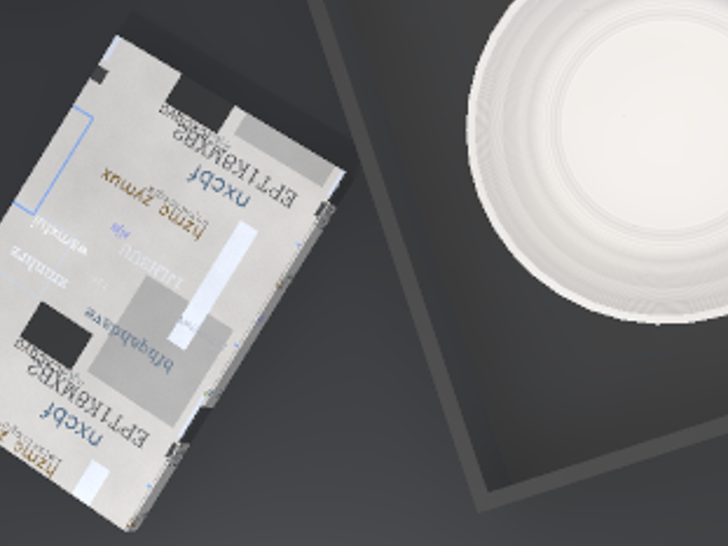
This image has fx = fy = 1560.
Along the camera's viewing axis, the spot at pixel <101, 251> is 66cm out.
Along the camera's viewing axis, the book near <127, 282> is 65cm out.
Along the camera's viewing axis, the spot at pixel <502, 31> is 55cm out.
Along the camera's viewing axis, the spot at pixel <69, 134> is 67cm out.
Along the camera's viewing axis, the spot at pixel <562, 62> is 56cm out.
Along the camera's viewing axis, the spot at pixel <677, 212> is 56cm out.
The vector from the spot at pixel <69, 134> to the book near <127, 282> has a length of 7cm.
